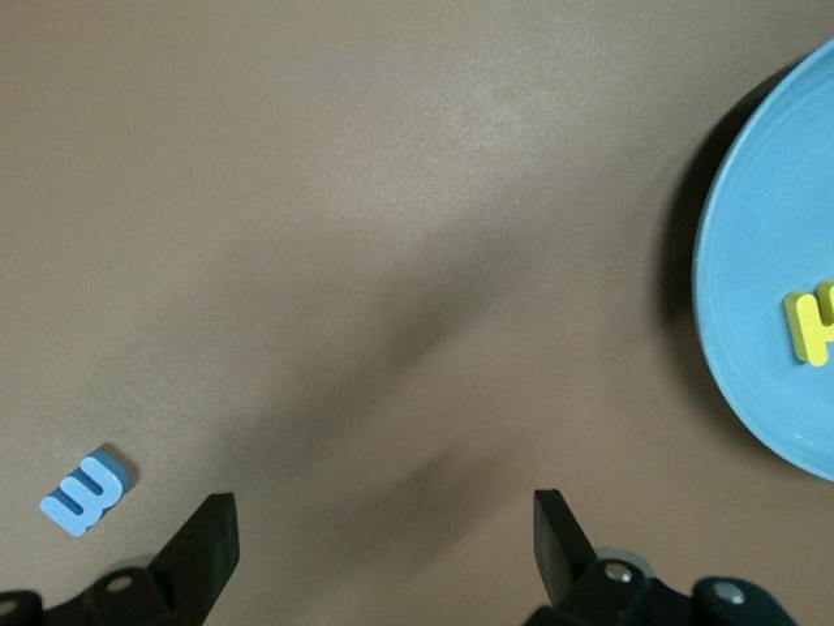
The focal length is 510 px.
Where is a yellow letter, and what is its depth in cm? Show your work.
Location: (811, 324)
Endpoints: (808, 294), (808, 364)
Size in the image = 364 − 294 = 70 px
Physical size ≈ 3.1 cm
Depth = focal length × physical size ÷ size in the image = 510 × 3.1 ÷ 70 = 22.6 cm
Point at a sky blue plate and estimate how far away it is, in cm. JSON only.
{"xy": [756, 352], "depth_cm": 22.4}
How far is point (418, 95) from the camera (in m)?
0.207
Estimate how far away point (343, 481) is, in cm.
23.5
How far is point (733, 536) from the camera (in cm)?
24.5
